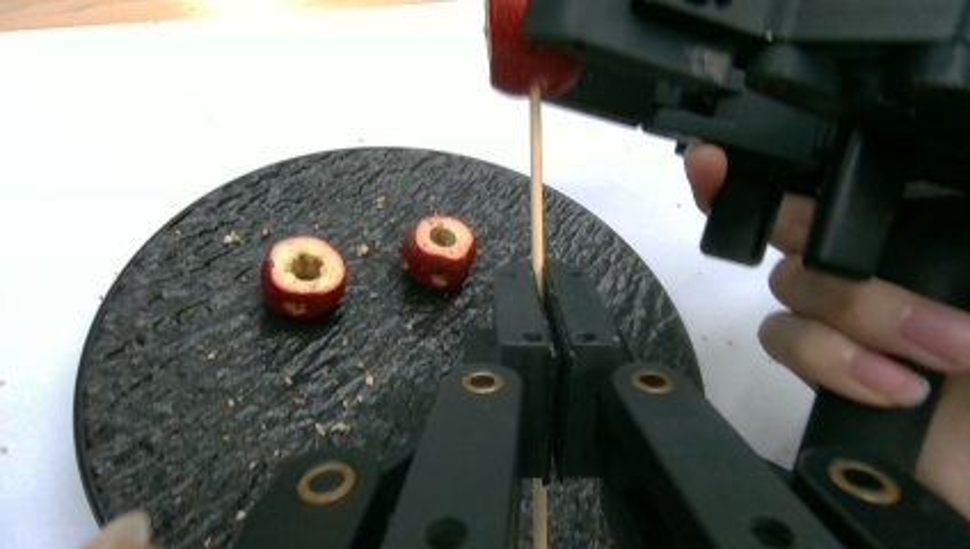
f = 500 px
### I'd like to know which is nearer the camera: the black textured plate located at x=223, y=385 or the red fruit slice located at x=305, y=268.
The black textured plate.

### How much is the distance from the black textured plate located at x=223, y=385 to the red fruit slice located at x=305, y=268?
~1.9 inches.

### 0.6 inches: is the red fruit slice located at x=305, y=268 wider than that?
Yes.

